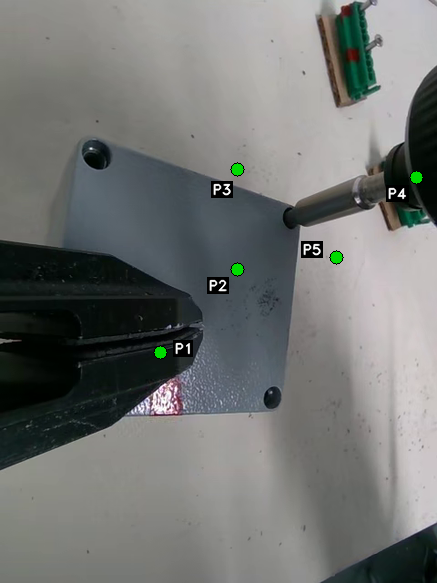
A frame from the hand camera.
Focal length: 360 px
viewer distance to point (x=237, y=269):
11.1 centimeters.
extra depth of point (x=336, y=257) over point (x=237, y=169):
3.4 centimeters.
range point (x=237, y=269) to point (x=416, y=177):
5.5 centimeters.
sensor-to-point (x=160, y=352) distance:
7.4 centimeters.
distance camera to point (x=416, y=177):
7.2 centimeters.
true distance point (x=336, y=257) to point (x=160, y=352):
16.1 centimeters.
